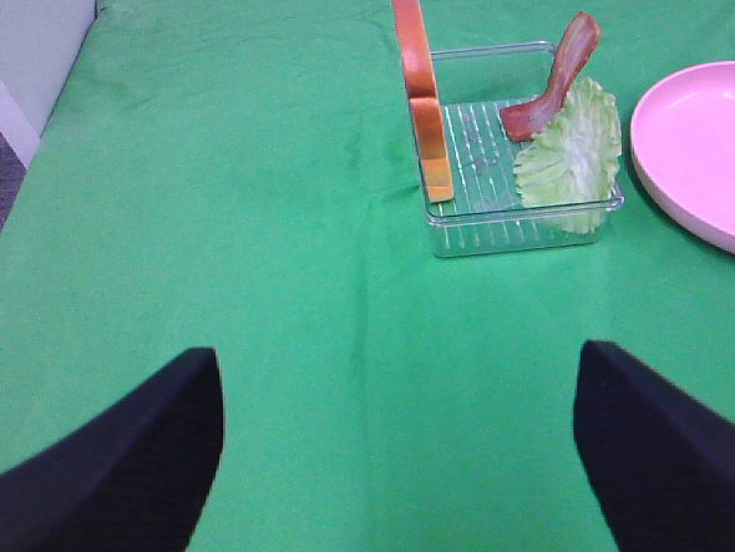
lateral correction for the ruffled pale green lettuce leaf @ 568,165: Right.
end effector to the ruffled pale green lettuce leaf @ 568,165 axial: 36 cm.
